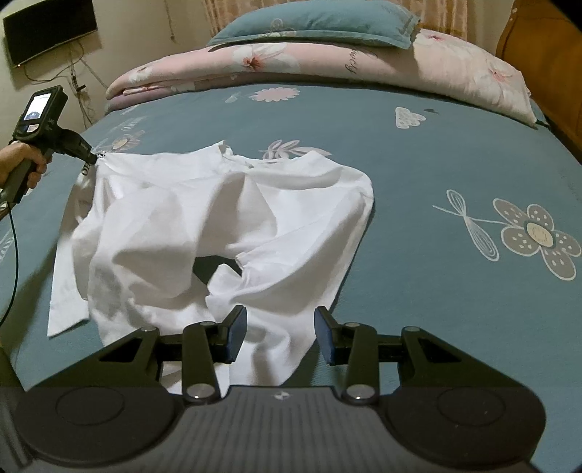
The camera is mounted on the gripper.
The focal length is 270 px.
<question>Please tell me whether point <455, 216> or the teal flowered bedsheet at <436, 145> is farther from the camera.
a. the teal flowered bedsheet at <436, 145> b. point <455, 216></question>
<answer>a</answer>
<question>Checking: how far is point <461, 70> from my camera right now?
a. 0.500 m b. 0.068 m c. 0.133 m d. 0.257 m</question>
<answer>a</answer>
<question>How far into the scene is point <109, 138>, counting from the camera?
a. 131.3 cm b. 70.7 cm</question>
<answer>b</answer>
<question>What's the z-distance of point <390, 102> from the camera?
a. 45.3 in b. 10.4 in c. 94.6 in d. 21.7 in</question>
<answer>d</answer>
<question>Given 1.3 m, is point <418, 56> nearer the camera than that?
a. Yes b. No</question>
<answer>a</answer>
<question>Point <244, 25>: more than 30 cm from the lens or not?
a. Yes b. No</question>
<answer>a</answer>
